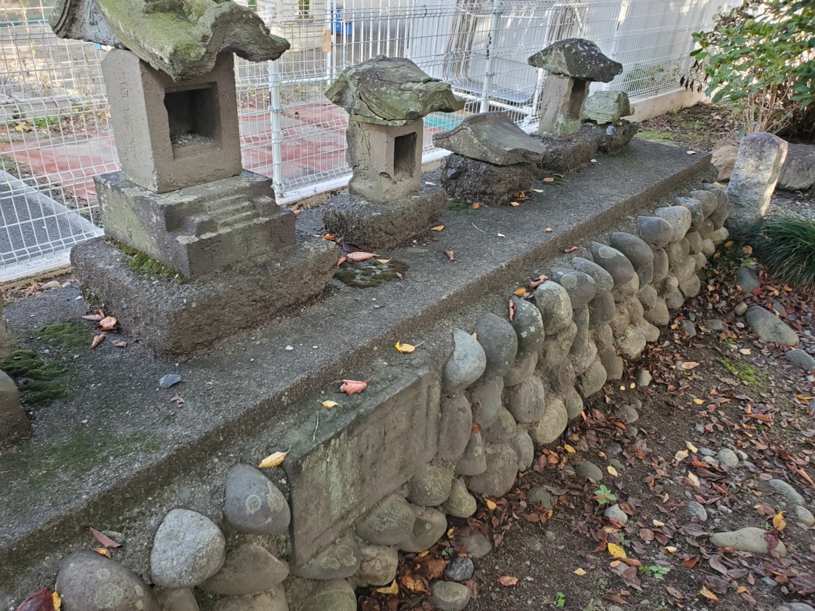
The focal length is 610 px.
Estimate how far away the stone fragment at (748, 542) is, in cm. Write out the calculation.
Opposite edges: (709, 538), (786, 550)
Real size ≈ 38.4 cm
Apparent size = √((786 − 709)² + (550 − 538)²) = 78 px
Distance = focal length × real size / apparent size = 610 × 38.4 / 78 = 300.3 cm
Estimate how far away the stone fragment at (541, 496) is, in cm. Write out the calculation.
Opposite edges: (526, 498), (553, 498)
Real size ≈ 11.6 cm
Apparent size = 553 − 526 = 27 px
Distance = focal length × real size / apparent size = 610 × 11.6 / 27 = 262.1 cm
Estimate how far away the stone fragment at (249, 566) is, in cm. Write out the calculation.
Opposite edges: (208, 579), (284, 579)
Real size ≈ 25.7 cm
Apparent size = 284 − 208 = 76 px
Distance = focal length × real size / apparent size = 610 × 25.7 / 76 = 206.3 cm
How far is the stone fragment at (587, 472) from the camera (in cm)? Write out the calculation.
Opposite edges: (576, 465), (603, 477)
Real size ≈ 13.4 cm
Apparent size = √((603 − 576)² + (477 − 465)²) = 30 px
Distance = focal length × real size / apparent size = 610 × 13.4 / 30 = 272.5 cm
